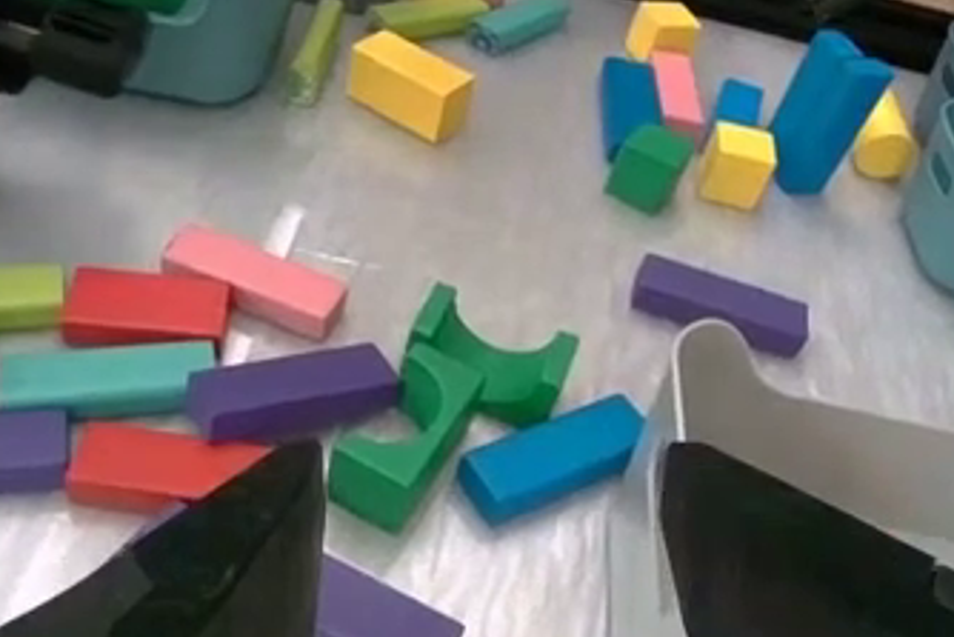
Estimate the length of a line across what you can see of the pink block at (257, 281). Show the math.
True size ~ 7.6 cm
Endpoints: (170, 246), (339, 315)
Size in the image = sqrt((339 - 170)**2 + (315 - 246)**2) = 183 px
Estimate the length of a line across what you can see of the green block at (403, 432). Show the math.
True size ~ 6.5 cm
Endpoints: (353, 513), (450, 358)
Size in the image = sqrt((450 - 353)**2 + (513 - 358)**2) = 183 px
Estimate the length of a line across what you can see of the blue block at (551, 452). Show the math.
True size ~ 2.7 cm
Endpoints: (540, 425), (568, 493)
Size in the image = sqrt((568 - 540)**2 + (493 - 425)**2) = 74 px
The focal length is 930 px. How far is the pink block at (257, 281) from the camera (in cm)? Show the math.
Distance = focal length * true size / size in the image = 930 * 7.6 / 183 = 38.6 cm
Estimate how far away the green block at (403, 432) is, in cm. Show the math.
Distance = focal length * true size / size in the image = 930 * 6.5 / 183 = 33.0 cm
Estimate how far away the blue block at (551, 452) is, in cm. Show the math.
Distance = focal length * true size / size in the image = 930 * 2.7 / 74 = 33.9 cm
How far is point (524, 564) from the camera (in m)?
0.320
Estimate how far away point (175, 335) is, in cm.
34.8
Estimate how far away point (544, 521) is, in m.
0.333
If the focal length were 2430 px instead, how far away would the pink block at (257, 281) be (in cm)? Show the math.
Distance = focal length * true size / size in the image = 2430 * 7.6 / 183 = 100.9 cm
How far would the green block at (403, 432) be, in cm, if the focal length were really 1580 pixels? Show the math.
Distance = focal length * true size / size in the image = 1580 * 6.5 / 183 = 56.1 cm
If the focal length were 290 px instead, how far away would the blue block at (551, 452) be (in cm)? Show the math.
Distance = focal length * true size / size in the image = 290 * 2.7 / 74 = 10.6 cm
